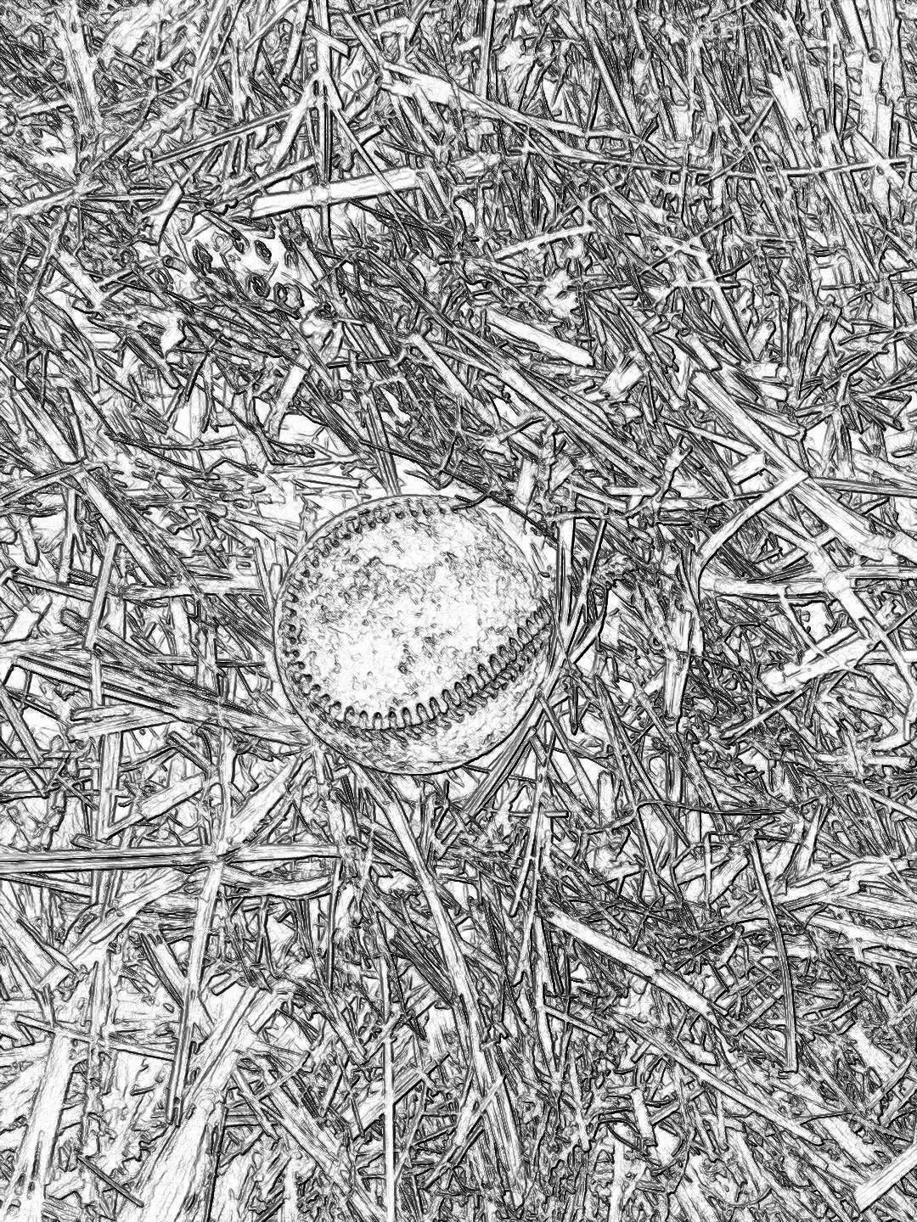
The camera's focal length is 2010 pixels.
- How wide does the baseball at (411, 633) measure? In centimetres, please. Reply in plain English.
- From the image, the width of the baseball at (411, 633) is estimated at 7.3 cm.
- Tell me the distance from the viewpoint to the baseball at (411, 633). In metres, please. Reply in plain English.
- From the lens, the baseball at (411, 633) is about 0.527 m away.
